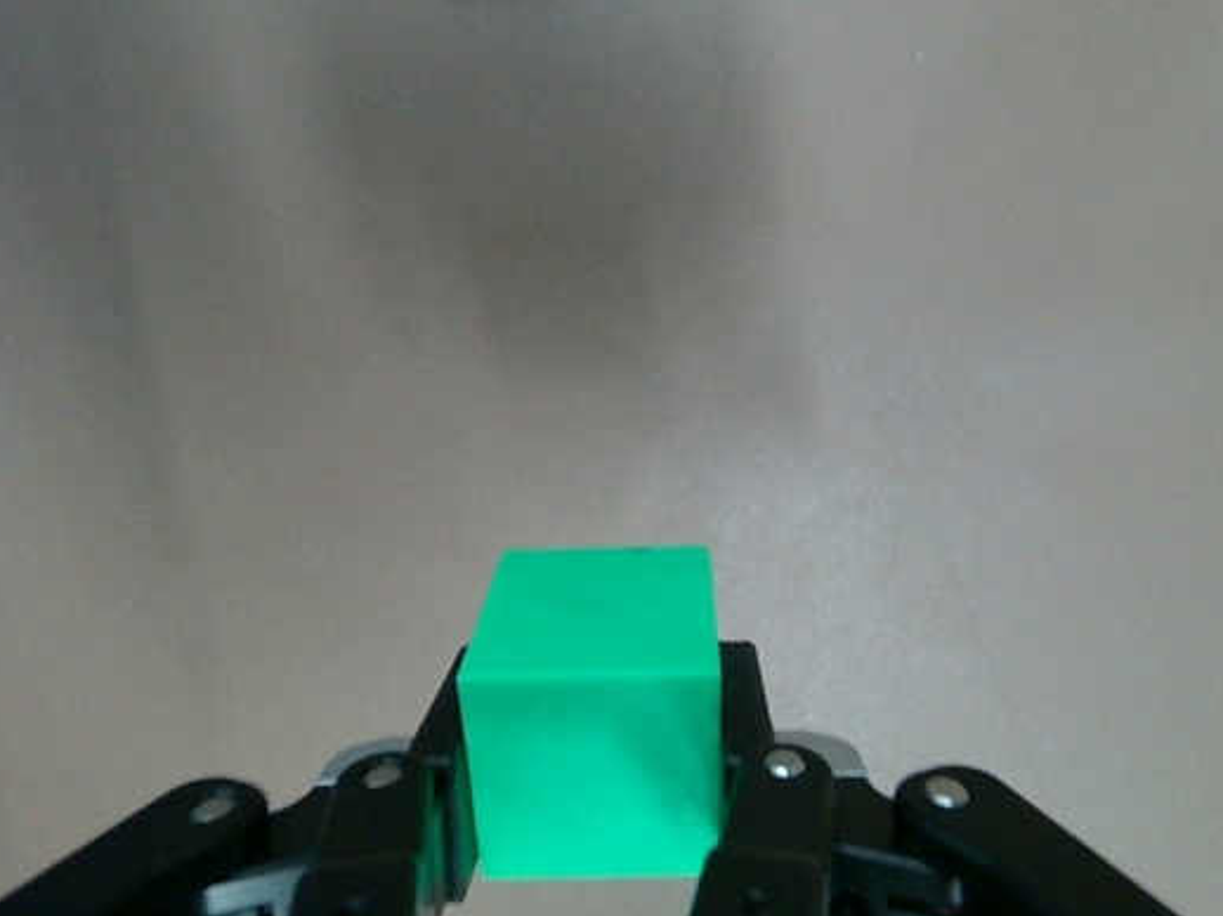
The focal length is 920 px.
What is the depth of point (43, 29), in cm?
28.8
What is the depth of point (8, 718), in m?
0.305
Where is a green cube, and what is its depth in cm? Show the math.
Pixel: (591, 666)
Edge pixels: (464, 716), (719, 711)
Size in pixels = √((719 − 464)² + (716 − 711)²) = 255 px
Actual size ≈ 3.3 cm
Distance = focal length × actual size ÷ size in pixels = 920 × 3.3 ÷ 255 = 11.9 cm
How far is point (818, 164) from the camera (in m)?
0.284
